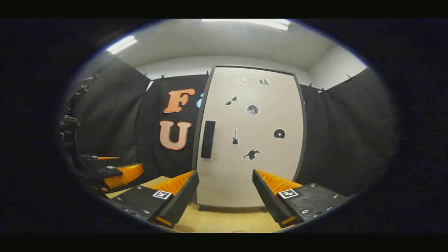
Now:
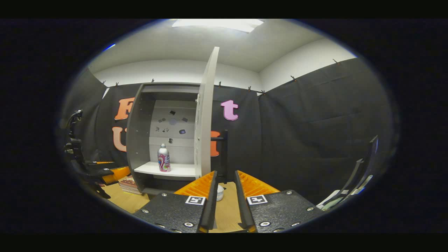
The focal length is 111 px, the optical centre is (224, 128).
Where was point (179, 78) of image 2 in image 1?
[234, 74]
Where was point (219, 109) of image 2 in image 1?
hidden
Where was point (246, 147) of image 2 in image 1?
[313, 148]
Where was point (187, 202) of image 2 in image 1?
on the gripper
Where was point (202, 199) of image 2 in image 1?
on the gripper
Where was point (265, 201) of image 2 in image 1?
on the gripper
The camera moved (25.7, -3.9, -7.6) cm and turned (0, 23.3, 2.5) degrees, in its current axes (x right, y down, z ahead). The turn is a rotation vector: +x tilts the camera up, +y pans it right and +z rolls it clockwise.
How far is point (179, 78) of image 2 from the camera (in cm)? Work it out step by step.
Same point in image 1: (234, 74)
Lens distortion: too large to triangulate
Depth by eye ≈ 175.8 cm
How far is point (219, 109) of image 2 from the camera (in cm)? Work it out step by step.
Same point in image 1: hidden, so can't triangulate
Depth by eye ≈ 126.0 cm
